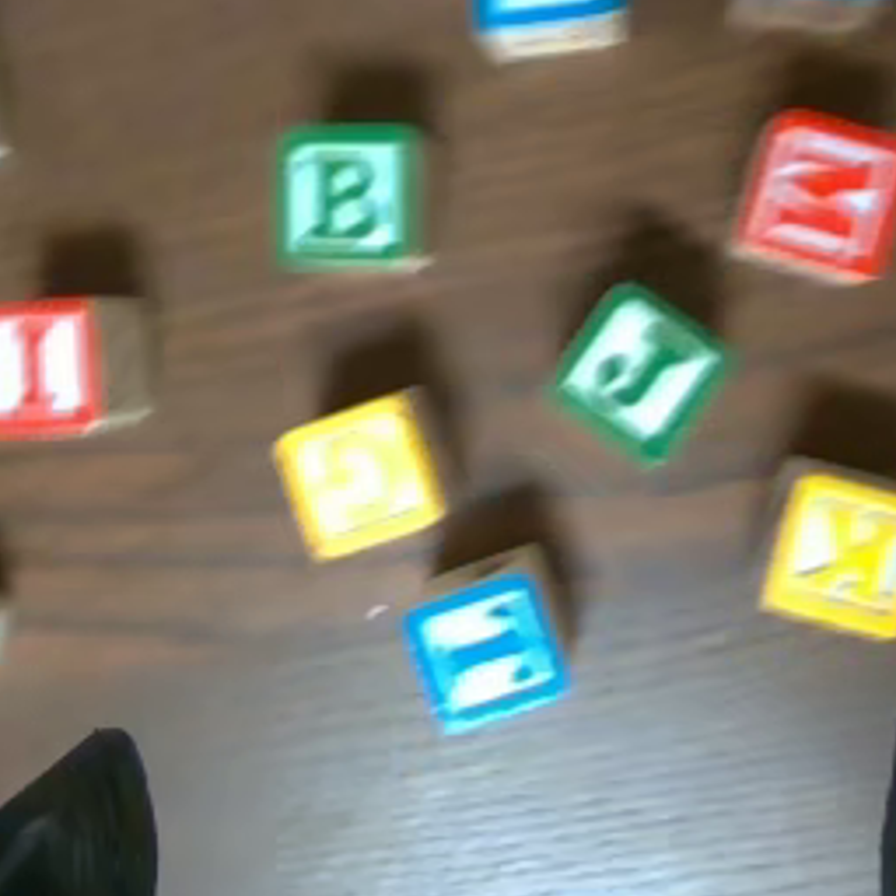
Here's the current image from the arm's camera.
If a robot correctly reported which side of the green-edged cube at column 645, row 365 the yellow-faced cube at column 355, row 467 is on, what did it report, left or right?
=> left
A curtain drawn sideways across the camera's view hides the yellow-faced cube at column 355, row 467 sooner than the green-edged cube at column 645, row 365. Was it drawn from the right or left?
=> left
